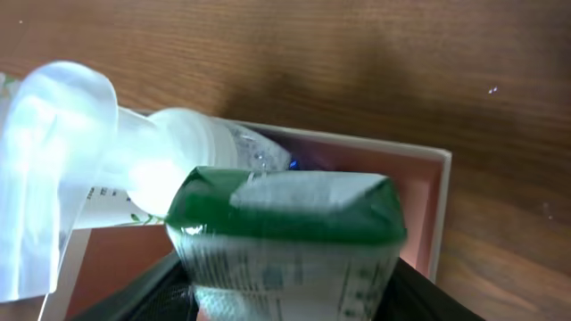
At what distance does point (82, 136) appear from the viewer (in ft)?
0.233

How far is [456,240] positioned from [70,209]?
0.614ft

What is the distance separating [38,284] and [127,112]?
0.155 feet

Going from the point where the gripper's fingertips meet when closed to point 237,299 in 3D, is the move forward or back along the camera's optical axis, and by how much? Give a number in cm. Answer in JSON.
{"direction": "back", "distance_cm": 2.1}

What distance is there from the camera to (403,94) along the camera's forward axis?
7.76 inches

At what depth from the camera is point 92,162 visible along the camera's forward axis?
7.3cm

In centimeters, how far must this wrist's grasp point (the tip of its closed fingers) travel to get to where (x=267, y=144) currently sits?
5.1

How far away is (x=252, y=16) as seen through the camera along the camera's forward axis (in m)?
0.263

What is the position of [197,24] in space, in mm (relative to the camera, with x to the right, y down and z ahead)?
(-86, -136, 290)

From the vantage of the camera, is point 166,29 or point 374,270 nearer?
point 374,270

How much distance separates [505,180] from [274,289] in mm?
162

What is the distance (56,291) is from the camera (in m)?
0.166

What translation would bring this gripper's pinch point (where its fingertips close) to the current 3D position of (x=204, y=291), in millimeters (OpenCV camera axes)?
(-20, -1, -21)

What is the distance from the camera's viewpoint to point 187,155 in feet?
0.316

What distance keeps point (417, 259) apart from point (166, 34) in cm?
31.2

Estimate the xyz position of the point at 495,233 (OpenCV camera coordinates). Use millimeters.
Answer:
(121, 42, 163)

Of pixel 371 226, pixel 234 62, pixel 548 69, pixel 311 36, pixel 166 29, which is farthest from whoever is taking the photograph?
pixel 166 29

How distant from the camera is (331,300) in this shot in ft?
0.230

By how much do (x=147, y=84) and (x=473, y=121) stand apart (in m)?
0.294

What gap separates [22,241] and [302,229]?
0.063 meters

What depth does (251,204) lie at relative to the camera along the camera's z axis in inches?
2.60

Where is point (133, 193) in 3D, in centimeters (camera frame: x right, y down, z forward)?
(-4.9, 1.1, 9.4)

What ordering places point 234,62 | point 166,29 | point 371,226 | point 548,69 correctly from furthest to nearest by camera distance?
point 166,29 > point 234,62 > point 548,69 > point 371,226

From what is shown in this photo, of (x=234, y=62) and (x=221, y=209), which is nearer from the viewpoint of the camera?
(x=221, y=209)

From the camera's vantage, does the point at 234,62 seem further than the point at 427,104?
Yes

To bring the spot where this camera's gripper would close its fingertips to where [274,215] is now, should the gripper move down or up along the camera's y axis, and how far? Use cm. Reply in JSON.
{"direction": "up", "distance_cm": 2.2}

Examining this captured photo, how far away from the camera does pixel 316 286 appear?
2.69 inches
